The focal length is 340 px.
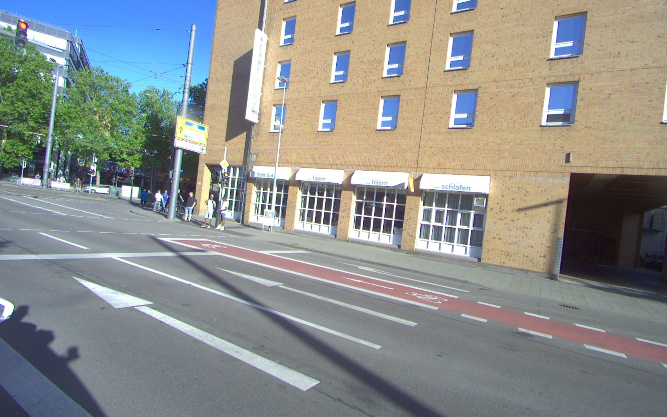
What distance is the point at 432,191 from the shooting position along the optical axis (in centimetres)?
1713

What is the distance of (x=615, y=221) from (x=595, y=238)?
3378mm

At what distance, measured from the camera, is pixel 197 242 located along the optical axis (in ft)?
40.8

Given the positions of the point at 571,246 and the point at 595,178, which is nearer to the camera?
the point at 595,178

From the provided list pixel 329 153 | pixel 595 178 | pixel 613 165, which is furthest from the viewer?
pixel 329 153

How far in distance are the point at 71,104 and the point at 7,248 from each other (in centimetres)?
6824

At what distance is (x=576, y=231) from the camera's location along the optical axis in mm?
25090

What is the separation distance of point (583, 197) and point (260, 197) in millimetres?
20758

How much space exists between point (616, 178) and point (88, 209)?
28.1m

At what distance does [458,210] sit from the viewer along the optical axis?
53.8 ft

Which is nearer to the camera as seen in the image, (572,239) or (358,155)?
(358,155)

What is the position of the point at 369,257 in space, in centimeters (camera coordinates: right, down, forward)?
(142, 159, 1423)

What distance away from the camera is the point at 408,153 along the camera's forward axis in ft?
57.9

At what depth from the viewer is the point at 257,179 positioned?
23.2 metres

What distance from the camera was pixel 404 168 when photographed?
17.7 meters

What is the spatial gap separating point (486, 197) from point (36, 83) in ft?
195

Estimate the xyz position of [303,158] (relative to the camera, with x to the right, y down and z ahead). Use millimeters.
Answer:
(-1944, -3525, 21077)

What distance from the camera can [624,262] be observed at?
25763 mm

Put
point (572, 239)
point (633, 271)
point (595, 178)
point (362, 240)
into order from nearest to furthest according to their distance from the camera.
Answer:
point (595, 178)
point (362, 240)
point (633, 271)
point (572, 239)

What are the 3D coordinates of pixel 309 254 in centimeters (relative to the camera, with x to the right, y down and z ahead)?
(-101, 141, 1374)

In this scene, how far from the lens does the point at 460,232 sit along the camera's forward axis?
16493 mm

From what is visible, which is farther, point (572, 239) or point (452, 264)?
point (572, 239)

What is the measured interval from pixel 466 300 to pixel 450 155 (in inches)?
382
